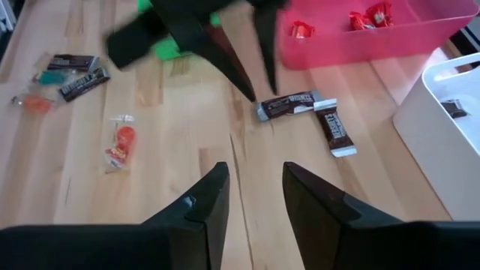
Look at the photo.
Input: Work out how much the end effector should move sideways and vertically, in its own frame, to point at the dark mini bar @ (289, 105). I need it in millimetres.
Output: 55mm right, 23mm down
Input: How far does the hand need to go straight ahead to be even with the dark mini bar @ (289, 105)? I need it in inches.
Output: 8.6in
